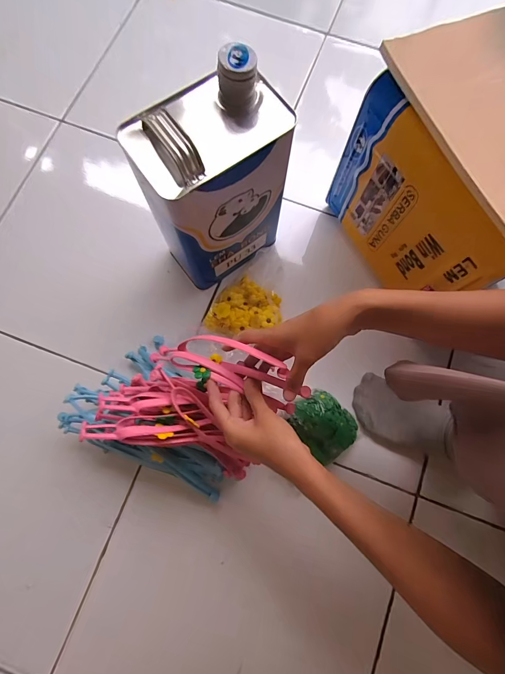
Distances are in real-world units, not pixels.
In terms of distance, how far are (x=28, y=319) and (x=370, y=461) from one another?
0.585m

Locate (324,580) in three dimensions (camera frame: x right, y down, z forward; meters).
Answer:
(0.100, 0.342, 0.455)

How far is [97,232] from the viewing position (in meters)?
0.588

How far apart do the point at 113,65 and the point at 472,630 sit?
123.7 cm

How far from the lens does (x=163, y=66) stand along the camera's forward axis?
2.762 feet

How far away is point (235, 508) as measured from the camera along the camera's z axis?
1.521 ft

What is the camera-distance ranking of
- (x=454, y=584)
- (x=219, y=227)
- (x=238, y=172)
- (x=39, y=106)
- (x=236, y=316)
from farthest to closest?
1. (x=39, y=106)
2. (x=236, y=316)
3. (x=219, y=227)
4. (x=238, y=172)
5. (x=454, y=584)

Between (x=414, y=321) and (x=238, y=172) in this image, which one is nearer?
(x=414, y=321)

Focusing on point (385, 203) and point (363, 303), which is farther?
point (385, 203)

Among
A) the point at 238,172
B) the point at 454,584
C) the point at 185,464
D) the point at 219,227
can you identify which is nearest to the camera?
the point at 454,584

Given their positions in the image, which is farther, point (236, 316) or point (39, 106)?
point (39, 106)

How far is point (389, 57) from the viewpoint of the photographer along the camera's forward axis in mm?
334

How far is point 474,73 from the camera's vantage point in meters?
0.332

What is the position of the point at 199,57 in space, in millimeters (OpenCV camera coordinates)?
(-132, -692, 801)

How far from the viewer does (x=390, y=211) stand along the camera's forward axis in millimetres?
427

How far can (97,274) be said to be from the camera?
0.579 metres

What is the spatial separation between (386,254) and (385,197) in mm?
85

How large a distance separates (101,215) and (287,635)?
0.725 meters

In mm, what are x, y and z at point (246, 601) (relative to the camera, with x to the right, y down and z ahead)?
(-9, 375, 460)

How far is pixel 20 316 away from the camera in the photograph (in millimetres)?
523

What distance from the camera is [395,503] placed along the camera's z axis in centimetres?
47.4

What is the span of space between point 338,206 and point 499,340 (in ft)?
1.100

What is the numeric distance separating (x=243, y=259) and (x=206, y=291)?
0.268 feet
